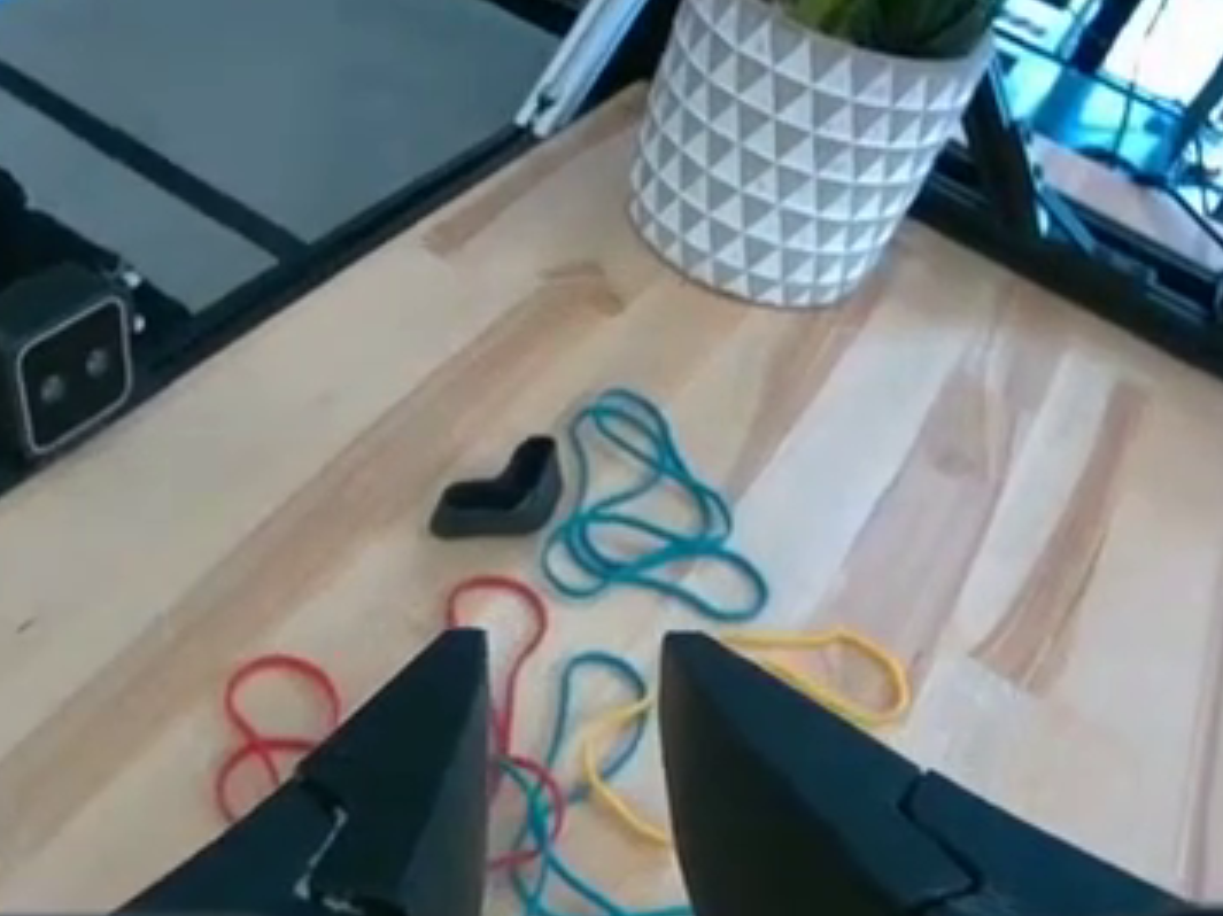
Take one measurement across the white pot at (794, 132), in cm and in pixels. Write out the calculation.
True size ~ 12.1 cm
Edges: (653, 97), (917, 185)
Size in pixels = sqrt((917 - 653)**2 + (185 - 97)**2) = 278 px
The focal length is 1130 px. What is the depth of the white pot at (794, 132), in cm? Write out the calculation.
Depth = focal length * true size / size in pixels = 1130 * 12.1 / 278 = 49.2 cm
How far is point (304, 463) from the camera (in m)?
0.388
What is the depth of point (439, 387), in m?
0.430
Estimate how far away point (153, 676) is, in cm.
32.1
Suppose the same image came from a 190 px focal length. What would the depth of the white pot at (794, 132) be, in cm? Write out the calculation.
Depth = focal length * true size / size in pixels = 190 * 12.1 / 278 = 8.3 cm
